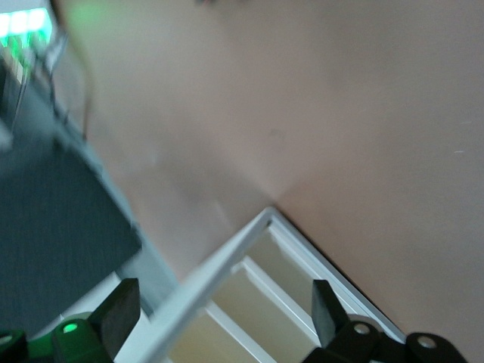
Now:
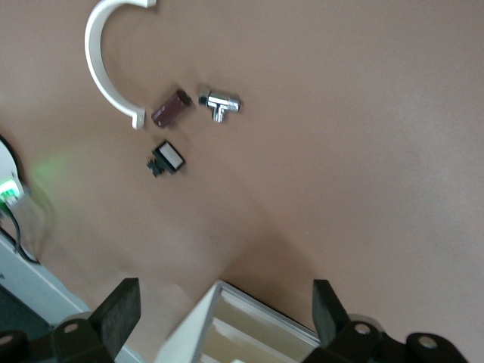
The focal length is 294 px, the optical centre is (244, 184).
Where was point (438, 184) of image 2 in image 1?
out of view
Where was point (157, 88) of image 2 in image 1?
out of view
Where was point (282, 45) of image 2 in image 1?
out of view
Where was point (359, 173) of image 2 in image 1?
out of view
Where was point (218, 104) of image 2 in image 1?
out of view
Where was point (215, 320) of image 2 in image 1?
[246, 259]
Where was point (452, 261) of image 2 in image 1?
out of view
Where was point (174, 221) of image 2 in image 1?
[223, 96]
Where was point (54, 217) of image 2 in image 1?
[94, 78]
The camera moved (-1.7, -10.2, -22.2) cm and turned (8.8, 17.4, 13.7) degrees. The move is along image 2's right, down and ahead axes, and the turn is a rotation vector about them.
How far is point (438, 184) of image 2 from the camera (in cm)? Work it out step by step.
In image 1: out of view, so can't triangulate
Depth ≈ 41.6 cm
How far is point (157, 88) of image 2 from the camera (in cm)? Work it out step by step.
In image 1: out of view, so can't triangulate
Depth ≈ 44.3 cm
